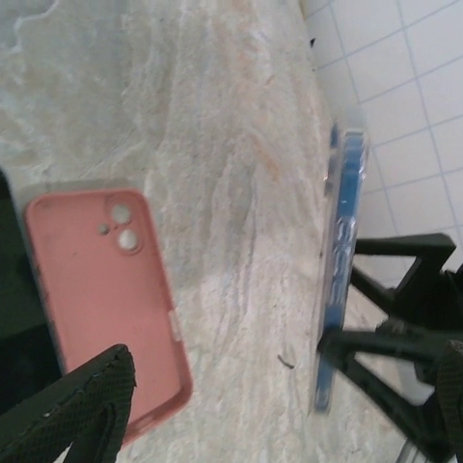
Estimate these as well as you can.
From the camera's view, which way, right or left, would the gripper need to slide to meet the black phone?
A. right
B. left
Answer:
B.
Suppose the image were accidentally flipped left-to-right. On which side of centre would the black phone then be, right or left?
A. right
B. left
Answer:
A.
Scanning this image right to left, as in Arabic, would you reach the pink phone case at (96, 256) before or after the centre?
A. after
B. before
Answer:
A.
